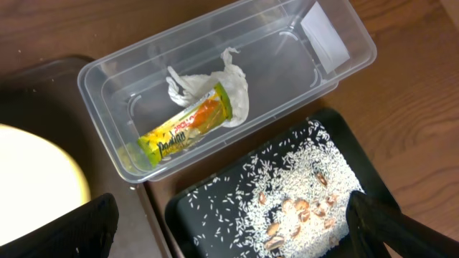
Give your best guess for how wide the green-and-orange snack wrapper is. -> About 4.3 cm
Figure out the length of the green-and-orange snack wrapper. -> About 13.0 cm
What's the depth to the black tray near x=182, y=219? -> About 31.5 cm
